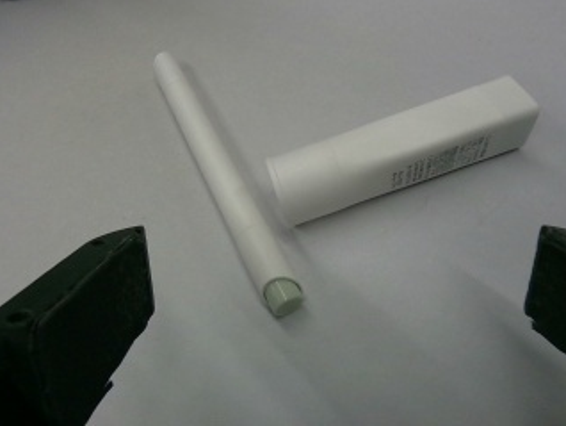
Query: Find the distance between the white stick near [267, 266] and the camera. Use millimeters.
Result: 119 mm
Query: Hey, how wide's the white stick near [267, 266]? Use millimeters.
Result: 12 mm
